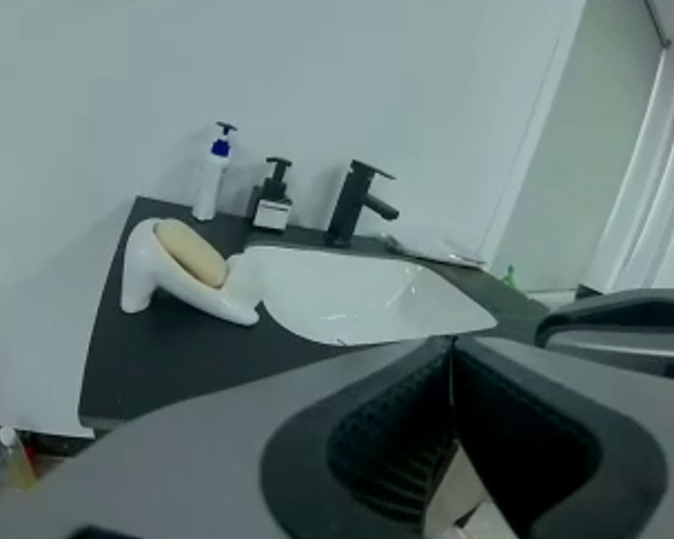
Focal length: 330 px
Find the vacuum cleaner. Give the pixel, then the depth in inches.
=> No vacuum cleaner visible
Locate the white basin with one point.
=> (364, 298)
Locate the blue pump with one point.
=> (218, 169)
How far back from the lens is the black faucet?
=> 27.2 inches
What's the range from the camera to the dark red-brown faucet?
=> Not in the image
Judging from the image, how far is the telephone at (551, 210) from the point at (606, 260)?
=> No telephone visible
Tell me the distance from the camera to the dark pump bottle.
=> 25.5 inches
